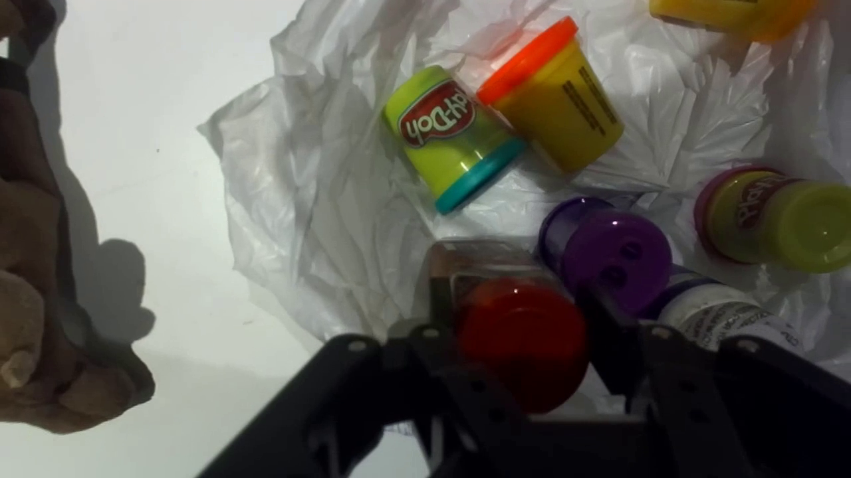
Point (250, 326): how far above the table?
Its height is 0.0 cm.
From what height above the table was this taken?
It's 25.6 cm up.
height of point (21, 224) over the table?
Its height is 3.5 cm.
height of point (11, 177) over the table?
It's 2.4 cm up.
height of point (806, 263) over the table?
Its height is 5.6 cm.
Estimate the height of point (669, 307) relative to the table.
Its height is 5.8 cm.
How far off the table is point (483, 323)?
It's 11.7 cm up.
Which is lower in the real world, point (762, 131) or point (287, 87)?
Point (762, 131) is lower.
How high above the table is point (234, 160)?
Its height is 9.7 cm.
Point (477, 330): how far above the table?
Its height is 11.7 cm.
